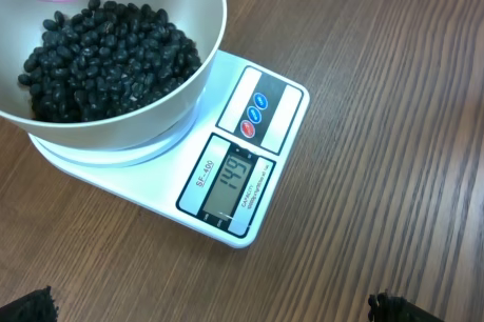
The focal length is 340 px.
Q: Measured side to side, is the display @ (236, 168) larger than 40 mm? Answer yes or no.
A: no
